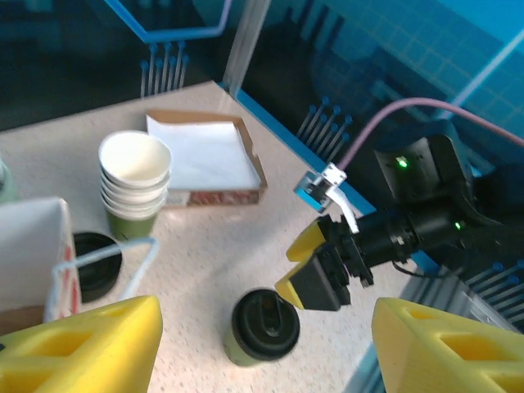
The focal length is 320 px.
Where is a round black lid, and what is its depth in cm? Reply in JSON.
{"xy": [266, 323], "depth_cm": 38.3}
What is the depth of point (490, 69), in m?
0.54
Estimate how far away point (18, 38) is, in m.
0.48
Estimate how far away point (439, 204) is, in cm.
31.1
